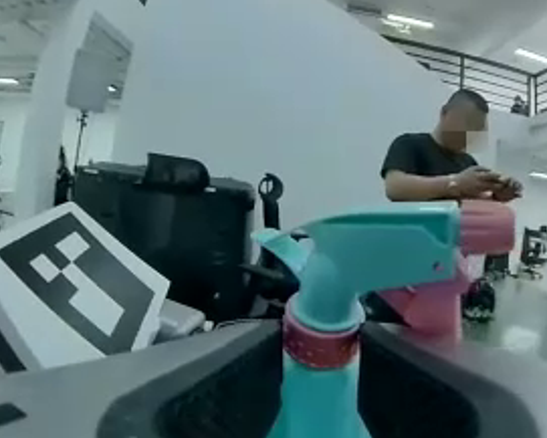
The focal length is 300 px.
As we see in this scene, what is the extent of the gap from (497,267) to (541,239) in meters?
2.021

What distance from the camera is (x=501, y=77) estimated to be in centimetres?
368.7

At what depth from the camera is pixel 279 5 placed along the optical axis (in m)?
2.508

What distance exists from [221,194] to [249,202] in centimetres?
24.0

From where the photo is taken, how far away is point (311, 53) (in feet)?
8.415

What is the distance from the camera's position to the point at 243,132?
8.914 ft

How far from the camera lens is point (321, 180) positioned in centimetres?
273.2

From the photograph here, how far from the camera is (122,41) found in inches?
105.31

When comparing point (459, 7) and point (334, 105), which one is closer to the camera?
point (334, 105)

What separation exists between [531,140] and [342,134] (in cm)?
350.3

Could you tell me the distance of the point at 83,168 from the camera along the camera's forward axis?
2.204 m

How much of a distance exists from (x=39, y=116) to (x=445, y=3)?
244.21 inches

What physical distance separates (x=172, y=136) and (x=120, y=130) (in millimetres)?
581

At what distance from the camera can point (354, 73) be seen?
8.430 ft

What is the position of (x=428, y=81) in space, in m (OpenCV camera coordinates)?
(1.509, -1.328, 2.531)

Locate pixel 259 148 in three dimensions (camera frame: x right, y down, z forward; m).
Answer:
(-0.136, -0.642, 2.727)

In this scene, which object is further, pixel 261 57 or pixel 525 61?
pixel 525 61

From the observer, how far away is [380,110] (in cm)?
260.7

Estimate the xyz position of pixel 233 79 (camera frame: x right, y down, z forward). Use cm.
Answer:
(-40.0, -128.7, 265.5)

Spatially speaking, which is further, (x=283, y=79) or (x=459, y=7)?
(x=459, y=7)

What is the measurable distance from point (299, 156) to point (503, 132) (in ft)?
11.171
